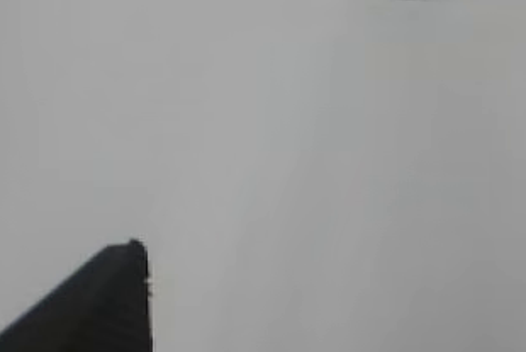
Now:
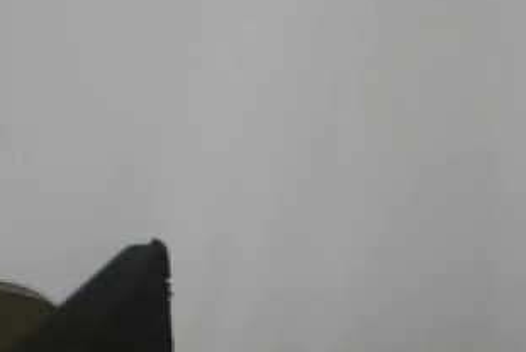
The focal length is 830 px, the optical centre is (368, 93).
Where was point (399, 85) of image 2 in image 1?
[402, 218]
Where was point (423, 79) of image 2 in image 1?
[426, 210]
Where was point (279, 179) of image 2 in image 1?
[278, 323]
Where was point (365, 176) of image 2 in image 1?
[368, 318]
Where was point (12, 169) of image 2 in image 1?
[5, 315]
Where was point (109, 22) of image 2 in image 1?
[106, 153]
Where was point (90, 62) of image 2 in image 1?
[87, 196]
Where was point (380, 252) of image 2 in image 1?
out of view
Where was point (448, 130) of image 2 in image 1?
[453, 266]
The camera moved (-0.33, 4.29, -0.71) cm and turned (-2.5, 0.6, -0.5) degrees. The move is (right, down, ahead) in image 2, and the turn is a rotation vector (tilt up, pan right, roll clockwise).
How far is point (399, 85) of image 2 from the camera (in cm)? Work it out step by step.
Match in image 1: (402, 218)
Lens distortion: small
Corrected for the turn = (402, 218) rotated by (2.5, -0.6, 0.5) degrees = (392, 181)
Disparity in y = 181 - 85 = 96 px
Pixels from centre = 181 - 93 = 88 px
Depth = (focal length * move down - pixels from centre * move ahead) / disparity = (830 * 4.29 - 88 * (-0.71)) / 96 = (3560.7 - (-62.48)) / 96 = 3623.18 / 96 = 37.7 cm
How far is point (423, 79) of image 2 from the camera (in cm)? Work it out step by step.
Match in image 1: (426, 210)
Lens distortion: small
Corrected for the turn = (426, 210) rotated by (2.5, -0.6, 0.5) degrees = (416, 174)
Disparity in y = 174 - 79 = 95 px
Pixels from centre = 174 - 93 = 81 px
Depth = (focal length * move down - pixels from centre * move ahead) / disparity = (830 * 4.29 - 81 * (-0.71)) / 95 = (3560.7 - (-57.51)) / 95 = 3618.21 / 95 = 38.1 cm
